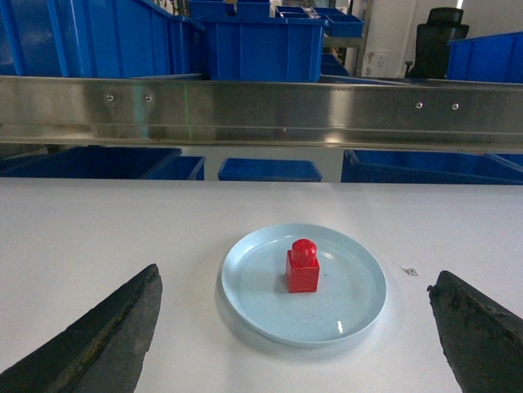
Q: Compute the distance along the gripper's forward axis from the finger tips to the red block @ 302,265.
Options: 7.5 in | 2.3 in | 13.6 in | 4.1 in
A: 7.5 in
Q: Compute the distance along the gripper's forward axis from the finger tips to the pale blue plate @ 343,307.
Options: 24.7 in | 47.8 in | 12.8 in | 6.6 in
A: 6.6 in
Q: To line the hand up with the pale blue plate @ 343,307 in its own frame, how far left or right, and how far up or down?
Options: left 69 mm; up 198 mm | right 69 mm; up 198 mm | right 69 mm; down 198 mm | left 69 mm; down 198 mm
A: right 69 mm; down 198 mm
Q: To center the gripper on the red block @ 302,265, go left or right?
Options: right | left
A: right
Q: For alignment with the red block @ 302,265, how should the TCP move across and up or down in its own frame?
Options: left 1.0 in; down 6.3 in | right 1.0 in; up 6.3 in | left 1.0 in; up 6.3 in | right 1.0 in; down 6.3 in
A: right 1.0 in; down 6.3 in
